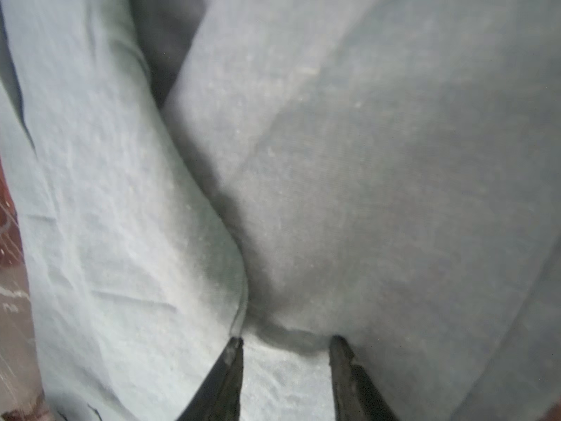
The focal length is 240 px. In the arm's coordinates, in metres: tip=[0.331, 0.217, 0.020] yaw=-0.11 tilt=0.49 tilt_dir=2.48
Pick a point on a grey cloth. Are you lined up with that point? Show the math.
Grey cloth: pixel (401, 145)
Where the gripper would land: (285, 340)
Gap right in the image ≈ 0.036 m
Gap up in the image ≈ 0.073 m
Image right, in the arm's axes = (cos(yaw), sin(yaw)) = (cos(-0.11), sin(-0.11)) = (0.994, -0.110)
Image up, in the arm's axes = (-sin(yaw), cos(yaw)) = (0.110, 0.994)
Move = gap right × image right + gap up × image up = 0.036 × (0.994, -0.110) + 0.073 × (0.110, 0.994) = (0.044, 0.069) m
New position = tip + move = (0.331, 0.217) + (0.044, 0.069) = (0.375, 0.286) m
Distance to move = √(0.044² + 0.069²) = 0.082 m
Lined up (within 0.02 m)? 0.082 ≥ 0.02, so no
